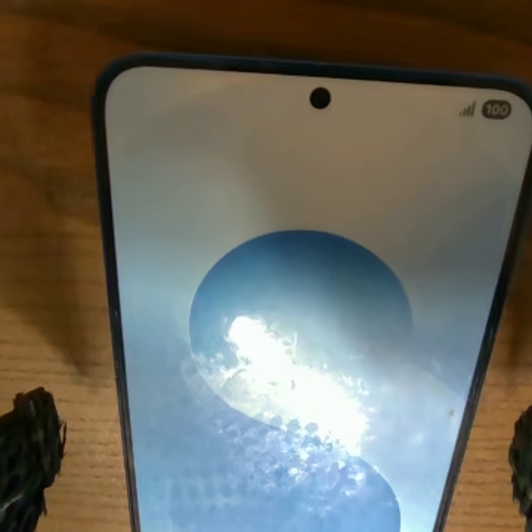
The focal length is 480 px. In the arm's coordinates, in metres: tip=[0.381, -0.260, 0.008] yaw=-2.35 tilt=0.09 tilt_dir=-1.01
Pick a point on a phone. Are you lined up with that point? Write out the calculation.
Phone: pixel (316, 186)
Where the gripper would land: (280, 412)
Gap right in the picture ≈ 0.006 m
Gap up in the picture ≈ 0.048 m
Picture right, in the arm's axes = (cos(yaw), sin(yaw)) = (cos(-2.35), sin(-2.35)) = (-0.703, -0.711)
Picture up, in the arm's axes = (-sin(yaw), cos(yaw)) = (0.711, -0.703)
Move = gap right × picture right + gap up × picture up = 0.006 × (-0.703, -0.711) + 0.048 × (0.711, -0.703) = (0.030, -0.038) m
Goal = tip + move = (0.381, -0.260) + (0.030, -0.038) = (0.411, -0.298) m
Length of the move = √(0.030² + (-0.038)²) = 0.048 m
Lined up (within 0.02 m)? 0.048 ≥ 0.02, so no
